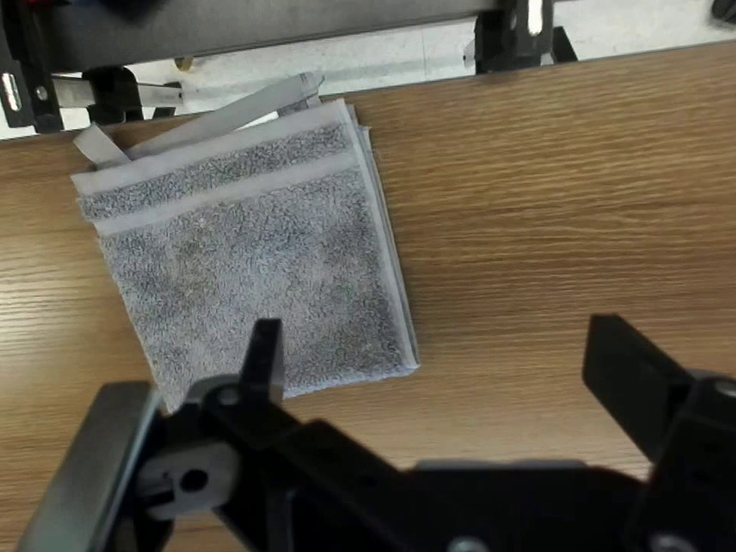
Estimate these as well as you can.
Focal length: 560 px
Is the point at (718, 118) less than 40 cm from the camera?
Yes
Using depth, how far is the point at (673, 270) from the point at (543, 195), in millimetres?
It comes to 88 mm.
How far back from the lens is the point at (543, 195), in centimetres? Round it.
Maybe 32 cm.
